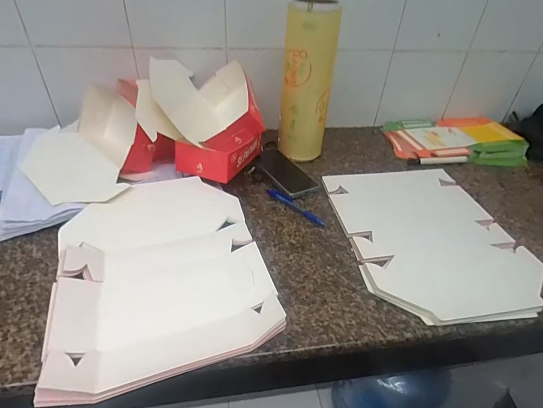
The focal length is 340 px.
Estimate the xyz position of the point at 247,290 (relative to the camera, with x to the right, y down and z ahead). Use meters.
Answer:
(-0.033, 0.119, 0.472)

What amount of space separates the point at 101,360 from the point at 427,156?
75.8cm

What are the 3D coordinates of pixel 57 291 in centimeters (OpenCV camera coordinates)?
(-27.9, 11.4, 44.5)

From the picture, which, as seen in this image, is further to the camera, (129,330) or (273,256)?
(273,256)

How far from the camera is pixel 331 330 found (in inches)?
17.77

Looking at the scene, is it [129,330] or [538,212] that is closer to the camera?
[129,330]

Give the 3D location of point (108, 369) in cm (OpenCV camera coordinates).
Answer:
(-18.2, 18.5, 38.2)

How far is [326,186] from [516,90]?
0.65 meters

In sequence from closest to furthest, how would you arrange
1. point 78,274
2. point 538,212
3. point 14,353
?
point 14,353
point 78,274
point 538,212

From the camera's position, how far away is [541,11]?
0.85 metres

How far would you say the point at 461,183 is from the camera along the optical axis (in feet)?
2.42

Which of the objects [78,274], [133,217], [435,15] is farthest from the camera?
[435,15]

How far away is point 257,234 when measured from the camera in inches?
23.13

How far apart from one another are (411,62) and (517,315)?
644 mm

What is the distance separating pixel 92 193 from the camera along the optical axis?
0.58 m

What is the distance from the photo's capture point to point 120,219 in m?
0.57

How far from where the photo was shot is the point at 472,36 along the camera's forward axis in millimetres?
819

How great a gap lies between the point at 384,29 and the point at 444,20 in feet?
0.45

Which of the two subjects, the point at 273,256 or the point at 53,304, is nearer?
the point at 53,304

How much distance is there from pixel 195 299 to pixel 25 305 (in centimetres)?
22.5

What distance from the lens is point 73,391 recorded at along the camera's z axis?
1.156 ft

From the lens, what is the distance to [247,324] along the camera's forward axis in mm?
430

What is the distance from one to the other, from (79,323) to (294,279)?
0.948 ft
